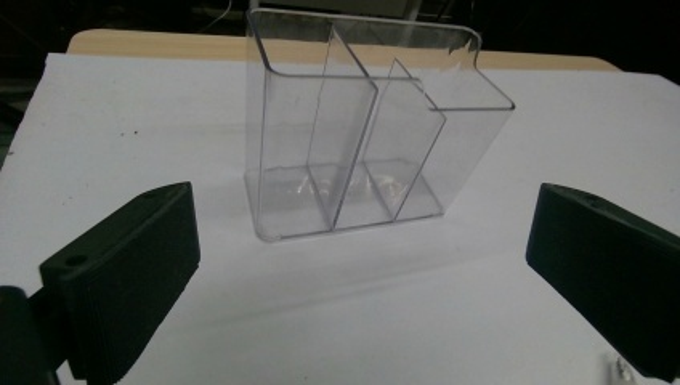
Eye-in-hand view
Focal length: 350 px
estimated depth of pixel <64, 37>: 92.7 centimeters.
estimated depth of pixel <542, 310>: 19.2 centimeters.
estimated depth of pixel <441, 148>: 18.4 centimeters.
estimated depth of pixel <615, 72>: 46.9 centimeters.
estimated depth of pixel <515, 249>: 21.9 centimeters.
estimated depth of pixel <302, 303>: 17.1 centimeters.
